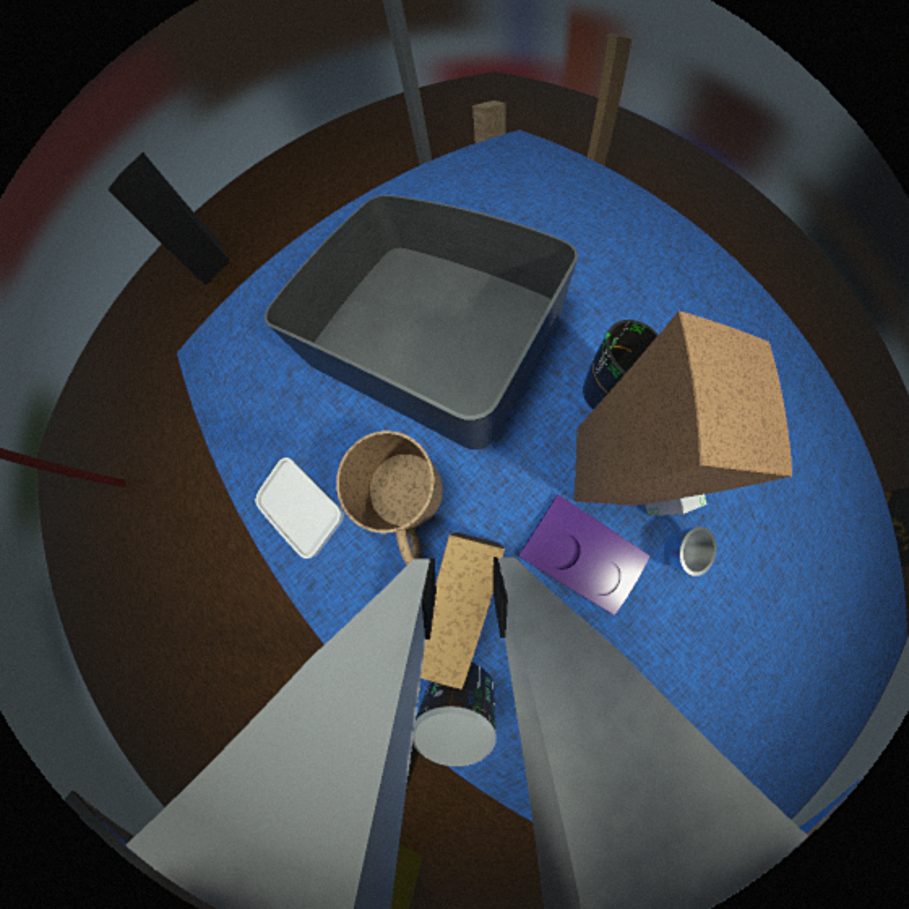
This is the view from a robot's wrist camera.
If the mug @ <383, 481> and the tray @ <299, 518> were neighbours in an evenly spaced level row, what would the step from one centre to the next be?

0.140 m

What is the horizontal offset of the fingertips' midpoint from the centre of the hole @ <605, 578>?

0.150 m

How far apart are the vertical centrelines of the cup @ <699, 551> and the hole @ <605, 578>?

0.102 m

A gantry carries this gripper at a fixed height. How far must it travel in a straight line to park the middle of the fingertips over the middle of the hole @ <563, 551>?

0.093 m

